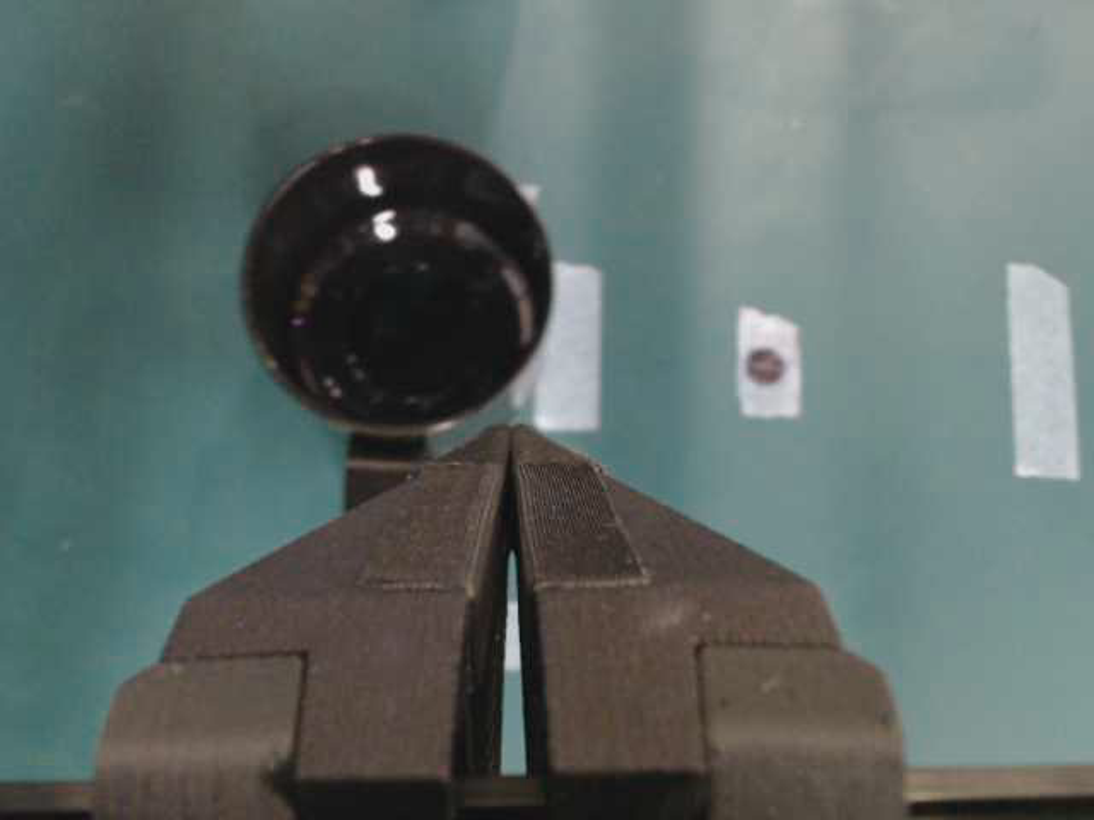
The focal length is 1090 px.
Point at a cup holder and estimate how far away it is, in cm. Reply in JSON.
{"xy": [397, 282], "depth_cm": 30.0}
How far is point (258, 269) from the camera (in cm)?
25.2
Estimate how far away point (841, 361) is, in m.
0.309
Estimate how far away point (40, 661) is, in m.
0.292
